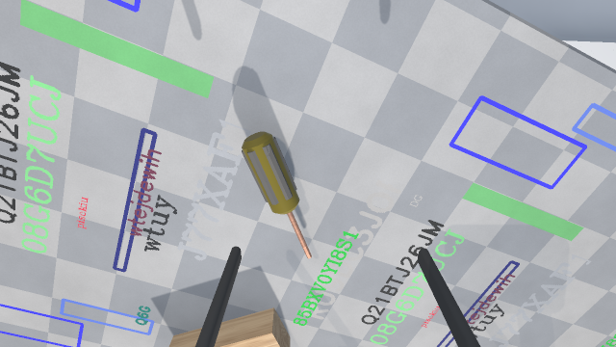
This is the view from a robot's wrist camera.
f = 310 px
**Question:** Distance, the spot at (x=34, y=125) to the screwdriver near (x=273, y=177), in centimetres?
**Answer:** It comes to 13.7 cm.

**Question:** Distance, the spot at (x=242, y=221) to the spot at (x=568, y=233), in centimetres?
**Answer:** It comes to 22.6 cm.

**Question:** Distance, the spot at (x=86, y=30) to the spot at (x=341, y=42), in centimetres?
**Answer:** It comes to 12.8 cm.

